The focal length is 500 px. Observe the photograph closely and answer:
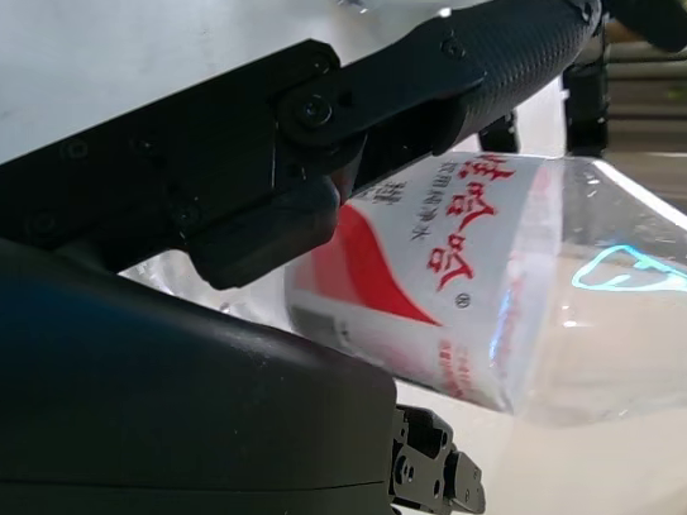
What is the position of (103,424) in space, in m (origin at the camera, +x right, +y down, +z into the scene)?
(-0.026, 0.018, 0.054)

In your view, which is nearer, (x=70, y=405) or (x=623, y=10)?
(x=70, y=405)

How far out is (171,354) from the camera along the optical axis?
0.059 m

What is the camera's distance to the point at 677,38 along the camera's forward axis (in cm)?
20.2

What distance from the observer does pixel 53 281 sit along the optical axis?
0.053 meters

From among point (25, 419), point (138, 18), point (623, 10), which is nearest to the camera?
point (25, 419)

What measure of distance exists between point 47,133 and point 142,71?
0.034 m

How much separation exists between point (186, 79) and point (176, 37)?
0.041 feet

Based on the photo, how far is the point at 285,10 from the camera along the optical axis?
0.630ft

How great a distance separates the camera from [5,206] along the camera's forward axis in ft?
0.217

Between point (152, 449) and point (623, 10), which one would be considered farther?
point (623, 10)

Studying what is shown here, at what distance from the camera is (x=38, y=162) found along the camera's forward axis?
0.068m

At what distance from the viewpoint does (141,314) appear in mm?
58

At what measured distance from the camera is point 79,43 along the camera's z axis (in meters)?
0.130

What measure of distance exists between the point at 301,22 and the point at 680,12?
157mm

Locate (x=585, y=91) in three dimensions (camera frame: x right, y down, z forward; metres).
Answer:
(0.145, -0.100, 0.290)

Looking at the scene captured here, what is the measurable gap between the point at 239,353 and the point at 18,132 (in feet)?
0.317

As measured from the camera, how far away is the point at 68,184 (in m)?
0.068

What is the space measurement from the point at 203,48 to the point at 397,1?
9.6 cm

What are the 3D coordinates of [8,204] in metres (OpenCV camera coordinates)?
(-0.044, -0.007, 0.066)

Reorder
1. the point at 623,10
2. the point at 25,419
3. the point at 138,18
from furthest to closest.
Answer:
the point at 623,10 → the point at 138,18 → the point at 25,419
